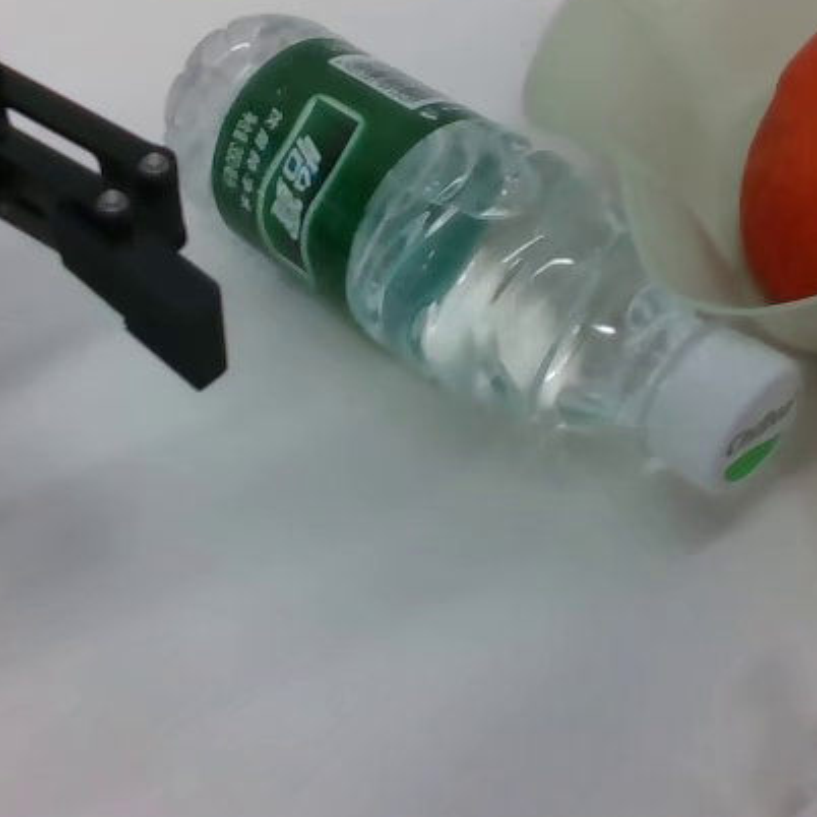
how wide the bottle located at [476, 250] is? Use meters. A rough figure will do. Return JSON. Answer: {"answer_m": 0.06}
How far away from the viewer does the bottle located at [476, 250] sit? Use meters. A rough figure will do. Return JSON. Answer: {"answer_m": 0.27}
